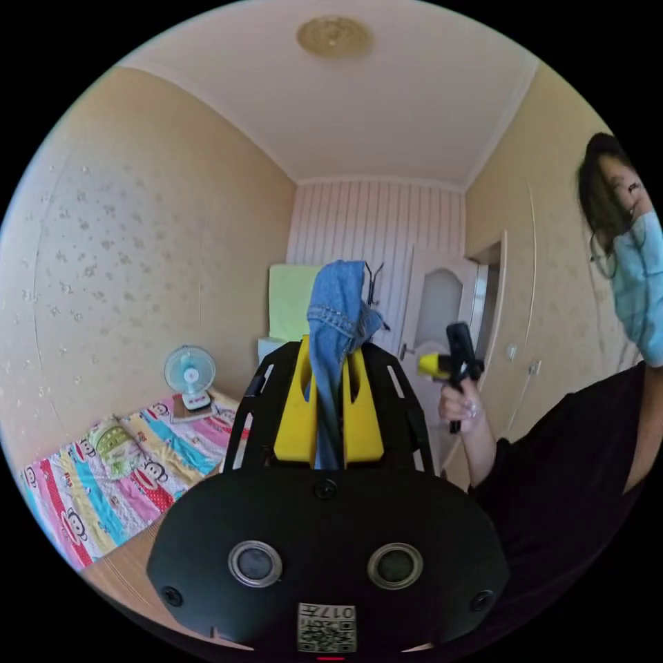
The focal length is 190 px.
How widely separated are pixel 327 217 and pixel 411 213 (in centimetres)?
95.8

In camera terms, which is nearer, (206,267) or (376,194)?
(206,267)

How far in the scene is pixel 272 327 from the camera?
2117 mm

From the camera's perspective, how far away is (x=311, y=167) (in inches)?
67.60

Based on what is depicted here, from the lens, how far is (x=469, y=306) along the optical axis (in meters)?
1.765

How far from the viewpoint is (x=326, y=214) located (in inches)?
78.73

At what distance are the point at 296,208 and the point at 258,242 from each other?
0.768m

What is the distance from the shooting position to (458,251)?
5.597 feet

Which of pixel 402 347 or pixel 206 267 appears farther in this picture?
pixel 402 347

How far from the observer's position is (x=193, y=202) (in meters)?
1.001

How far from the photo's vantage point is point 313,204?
201.7 centimetres

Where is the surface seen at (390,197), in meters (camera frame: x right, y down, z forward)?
(0.629, -1.593, 1.785)

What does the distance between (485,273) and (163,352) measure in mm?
2953

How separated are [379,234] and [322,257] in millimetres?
685

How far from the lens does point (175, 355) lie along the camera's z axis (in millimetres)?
961

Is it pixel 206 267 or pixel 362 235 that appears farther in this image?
pixel 362 235

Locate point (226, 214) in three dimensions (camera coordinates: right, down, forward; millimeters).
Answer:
(-937, -1077, 1319)

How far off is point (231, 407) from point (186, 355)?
465mm

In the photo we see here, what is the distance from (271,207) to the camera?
178.5cm

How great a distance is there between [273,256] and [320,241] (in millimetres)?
558

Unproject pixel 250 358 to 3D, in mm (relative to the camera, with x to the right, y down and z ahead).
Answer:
(-899, 208, 1955)
